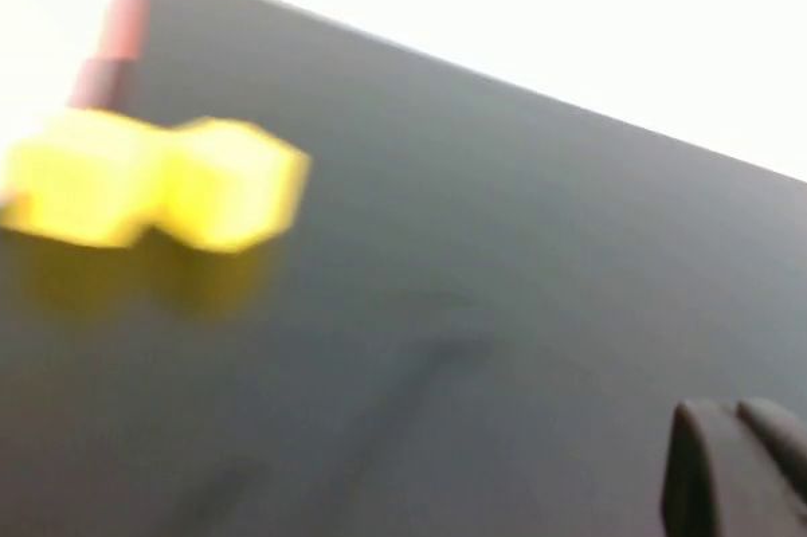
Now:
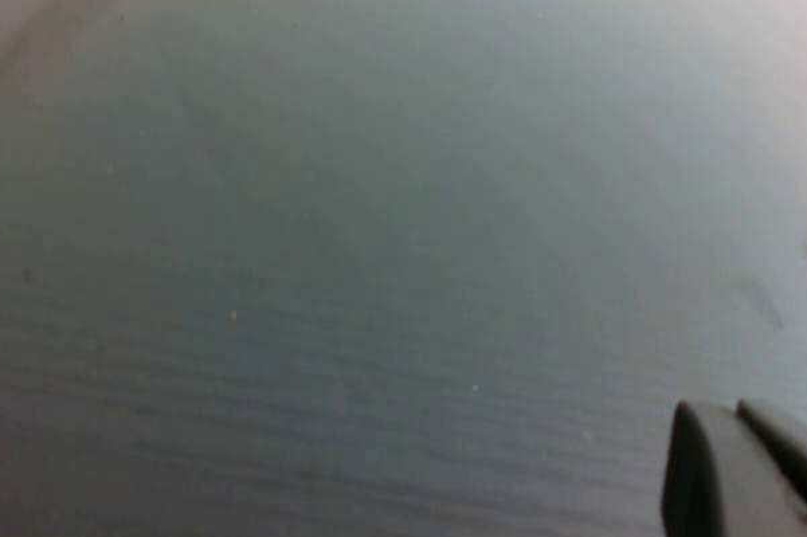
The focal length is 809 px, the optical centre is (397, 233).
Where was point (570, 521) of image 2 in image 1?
out of view
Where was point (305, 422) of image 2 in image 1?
out of view
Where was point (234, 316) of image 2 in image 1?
out of view
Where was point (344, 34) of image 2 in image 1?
[603, 407]
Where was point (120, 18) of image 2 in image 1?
[433, 388]
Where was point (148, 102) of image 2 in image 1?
[452, 472]
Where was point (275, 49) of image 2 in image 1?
[547, 421]
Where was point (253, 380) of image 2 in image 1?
out of view
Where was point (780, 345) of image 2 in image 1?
out of view
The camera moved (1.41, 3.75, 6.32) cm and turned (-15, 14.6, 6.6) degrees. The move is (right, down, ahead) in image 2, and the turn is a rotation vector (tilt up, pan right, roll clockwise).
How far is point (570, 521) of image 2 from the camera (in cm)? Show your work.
Same point in image 1: out of view, so can't triangulate
Estimated depth ≈ 13.9 cm
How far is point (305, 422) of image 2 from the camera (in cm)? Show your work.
Same point in image 1: out of view, so can't triangulate
Estimated depth ≈ 13.7 cm
